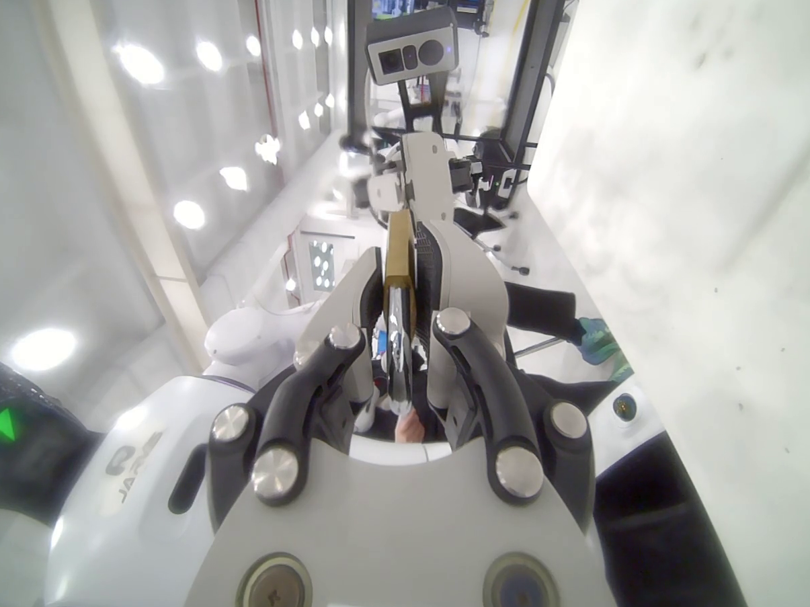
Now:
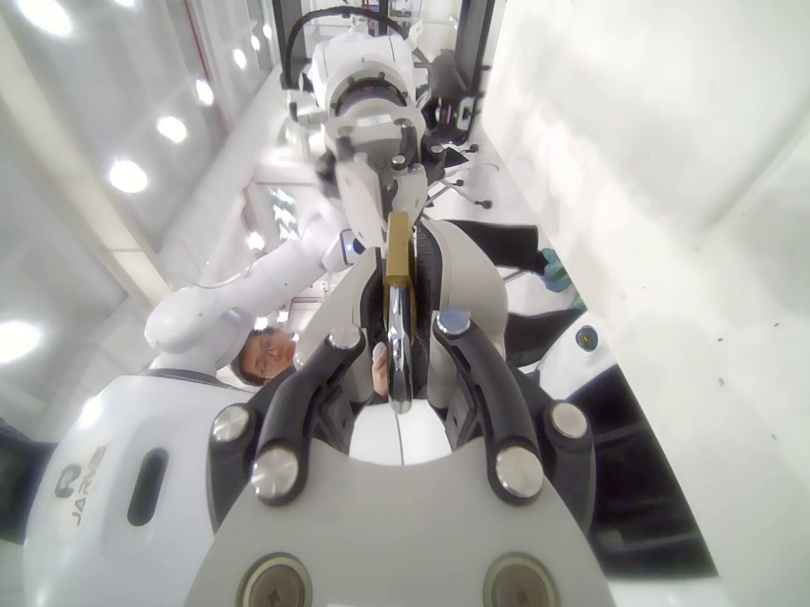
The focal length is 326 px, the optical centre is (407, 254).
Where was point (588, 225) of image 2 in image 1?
[623, 274]
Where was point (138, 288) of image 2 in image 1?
[175, 316]
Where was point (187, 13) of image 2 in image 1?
[264, 80]
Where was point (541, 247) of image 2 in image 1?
[579, 316]
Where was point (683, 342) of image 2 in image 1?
[709, 373]
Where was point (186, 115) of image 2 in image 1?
[249, 166]
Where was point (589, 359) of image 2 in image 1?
[627, 429]
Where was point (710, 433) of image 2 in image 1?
[736, 455]
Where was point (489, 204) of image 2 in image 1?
[526, 271]
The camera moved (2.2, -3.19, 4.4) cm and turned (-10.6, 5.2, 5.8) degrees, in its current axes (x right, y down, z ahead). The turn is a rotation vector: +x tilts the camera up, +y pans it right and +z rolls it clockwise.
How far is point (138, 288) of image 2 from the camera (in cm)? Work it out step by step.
In image 1: (175, 316)
Lens distortion: too large to triangulate
Depth ≈ 388.1 cm
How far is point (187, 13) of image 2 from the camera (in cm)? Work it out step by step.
In image 1: (264, 80)
Lens distortion: too large to triangulate
Depth ≈ 379.5 cm
